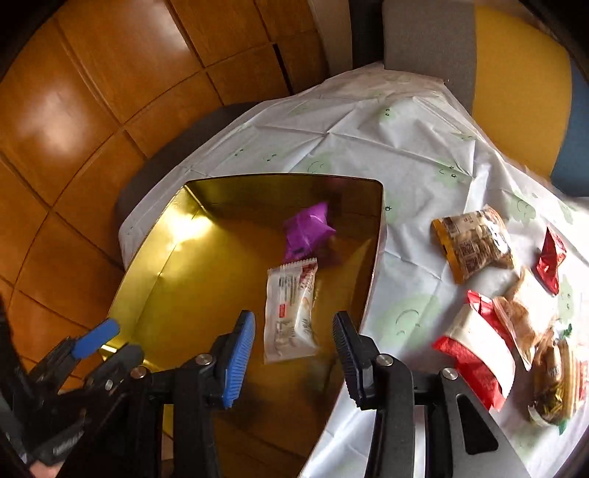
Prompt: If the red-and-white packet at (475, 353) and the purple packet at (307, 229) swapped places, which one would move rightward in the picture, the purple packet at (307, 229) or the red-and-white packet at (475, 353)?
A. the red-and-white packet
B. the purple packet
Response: B

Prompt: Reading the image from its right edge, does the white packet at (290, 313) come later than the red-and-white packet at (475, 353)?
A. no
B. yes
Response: B

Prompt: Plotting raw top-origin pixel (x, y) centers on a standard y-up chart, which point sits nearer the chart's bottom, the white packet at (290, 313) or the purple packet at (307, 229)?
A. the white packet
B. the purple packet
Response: B

